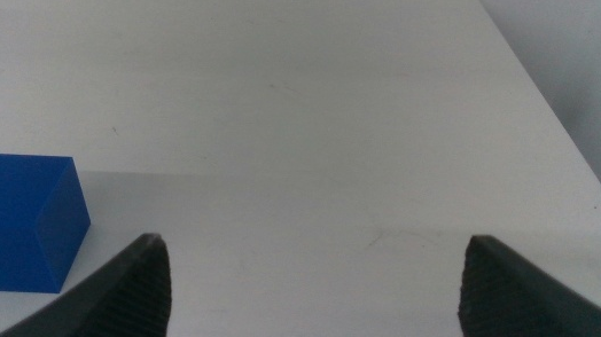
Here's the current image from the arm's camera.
remaining stroke from the jaw tips to the blue cube near (7, 221) ... 11.0 cm
lateral correction for the blue cube near (7, 221) ... 13.8 cm left
